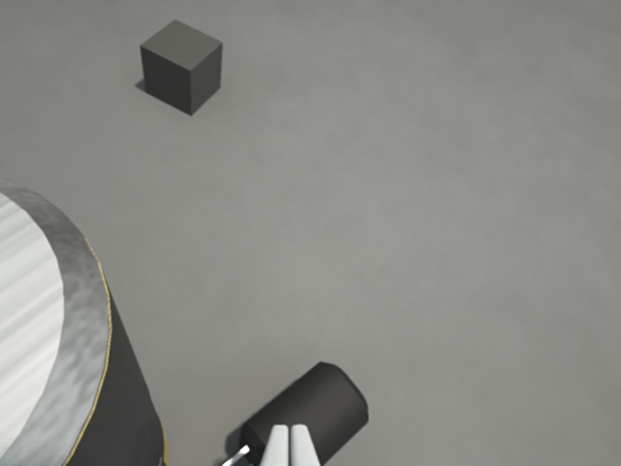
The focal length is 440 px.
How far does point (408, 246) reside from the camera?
9.14 inches

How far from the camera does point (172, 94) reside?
243mm

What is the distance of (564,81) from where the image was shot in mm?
349

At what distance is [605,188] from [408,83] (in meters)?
0.142

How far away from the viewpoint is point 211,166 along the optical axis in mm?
233

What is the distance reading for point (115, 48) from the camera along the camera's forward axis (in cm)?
26.7

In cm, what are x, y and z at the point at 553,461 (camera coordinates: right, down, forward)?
(10.1, 9.5, 18.8)

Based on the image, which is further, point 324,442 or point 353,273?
point 353,273

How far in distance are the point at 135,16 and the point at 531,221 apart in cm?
27.8

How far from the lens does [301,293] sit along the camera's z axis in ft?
0.671

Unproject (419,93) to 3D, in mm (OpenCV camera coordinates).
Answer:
(74, -94, 304)

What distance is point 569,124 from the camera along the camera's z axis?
0.319 meters

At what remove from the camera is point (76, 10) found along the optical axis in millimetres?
278

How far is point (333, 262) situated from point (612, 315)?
149 mm

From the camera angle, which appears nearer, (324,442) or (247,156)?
(324,442)

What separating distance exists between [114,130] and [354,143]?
0.135m

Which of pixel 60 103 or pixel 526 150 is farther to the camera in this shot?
pixel 526 150
